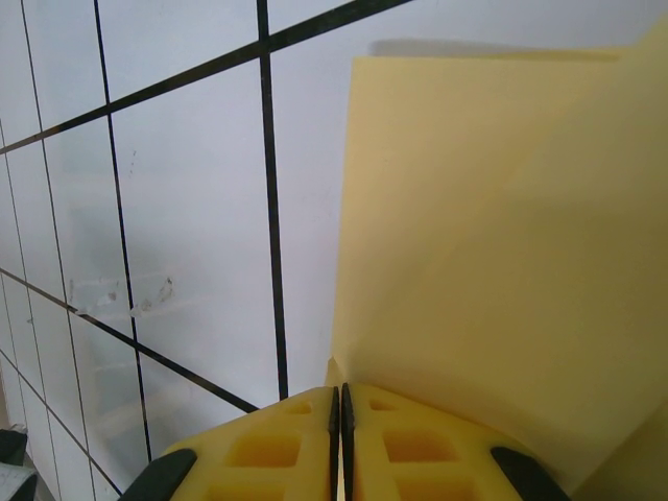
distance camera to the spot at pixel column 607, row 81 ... 5 cm
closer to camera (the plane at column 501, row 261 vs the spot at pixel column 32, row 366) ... the plane at column 501, row 261
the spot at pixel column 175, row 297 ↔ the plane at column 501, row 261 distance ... 12 cm
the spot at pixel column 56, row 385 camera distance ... 30 cm
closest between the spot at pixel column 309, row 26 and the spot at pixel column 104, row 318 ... the spot at pixel column 309, row 26
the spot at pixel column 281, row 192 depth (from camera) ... 10 cm
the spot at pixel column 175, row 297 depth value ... 15 cm
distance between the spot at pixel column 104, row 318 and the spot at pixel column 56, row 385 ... 14 cm
